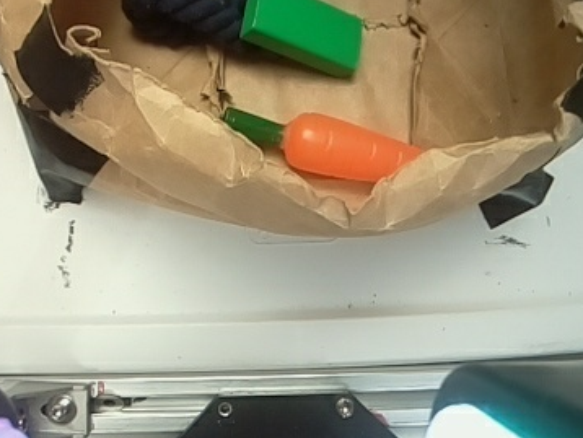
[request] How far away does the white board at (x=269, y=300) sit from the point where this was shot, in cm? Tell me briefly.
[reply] Approximately 27.8 centimetres.
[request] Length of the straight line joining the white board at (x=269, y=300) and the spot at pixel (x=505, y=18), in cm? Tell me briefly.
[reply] Roughly 19.7 centimetres in a straight line.
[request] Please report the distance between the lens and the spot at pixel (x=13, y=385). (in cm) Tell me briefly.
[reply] Estimated at 26.5 centimetres.
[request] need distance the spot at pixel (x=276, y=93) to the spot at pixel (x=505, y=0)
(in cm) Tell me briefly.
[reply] Straight line: 13.5 centimetres.
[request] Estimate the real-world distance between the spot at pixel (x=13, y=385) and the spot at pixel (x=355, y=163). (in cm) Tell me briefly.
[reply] roughly 21.2 centimetres
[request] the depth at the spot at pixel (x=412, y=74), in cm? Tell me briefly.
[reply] 29.6 centimetres.
